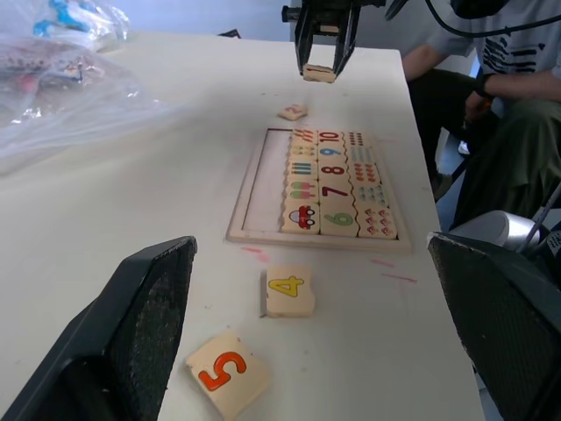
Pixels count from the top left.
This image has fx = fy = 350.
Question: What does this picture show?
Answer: A gripper's view of a white table with a wooden number puzzle, some loose number tiles, plastic bags, another robotic gripper holding a small block, and a person sitting nearby.

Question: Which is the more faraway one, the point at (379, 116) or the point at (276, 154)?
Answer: The point at (379, 116)

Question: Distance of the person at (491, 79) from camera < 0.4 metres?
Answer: No

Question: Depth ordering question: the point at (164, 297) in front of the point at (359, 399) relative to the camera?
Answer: Yes

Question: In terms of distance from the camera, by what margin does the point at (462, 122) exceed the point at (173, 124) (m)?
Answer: 0.560 metres

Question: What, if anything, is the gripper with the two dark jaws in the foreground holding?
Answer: Nothing

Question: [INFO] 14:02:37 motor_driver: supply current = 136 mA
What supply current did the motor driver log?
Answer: 136 mA

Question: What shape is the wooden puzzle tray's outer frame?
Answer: The frame is rectangular.

